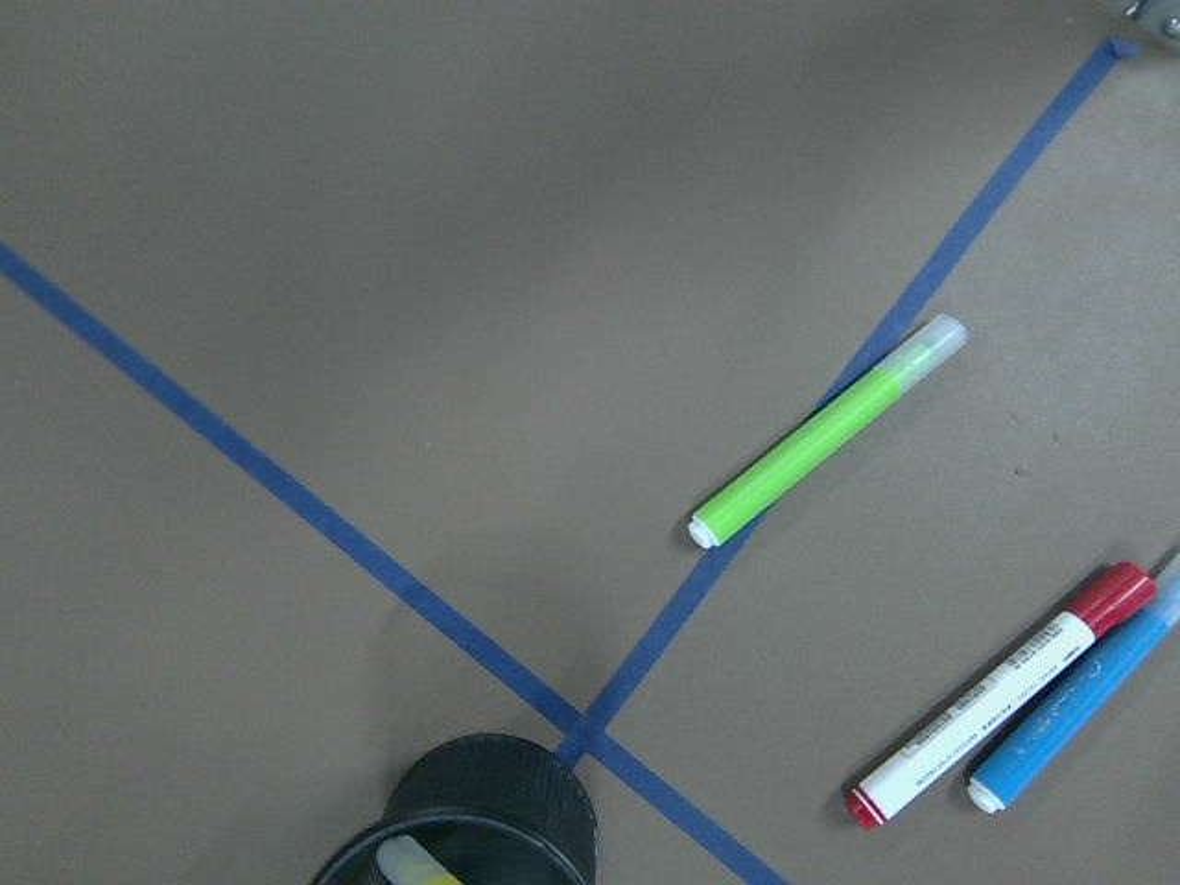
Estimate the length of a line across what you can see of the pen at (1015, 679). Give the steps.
Physical size ≈ 14.5 cm
Edge pixels: (853, 816), (1144, 571)
Apparent size = √((1144 − 853)² + (816 − 571)²) = 380 px
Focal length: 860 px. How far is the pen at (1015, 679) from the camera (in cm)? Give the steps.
Distance from the camera = focal length × physical size / apparent size = 860 × 14.5 / 380 = 32.8 cm
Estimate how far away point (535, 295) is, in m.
0.347
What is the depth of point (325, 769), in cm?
33.0
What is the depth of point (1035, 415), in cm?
34.4
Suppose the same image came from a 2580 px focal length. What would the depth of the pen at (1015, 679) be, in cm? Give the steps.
Distance from the camera = focal length × physical size / apparent size = 2580 × 14.5 / 380 = 98.4 cm
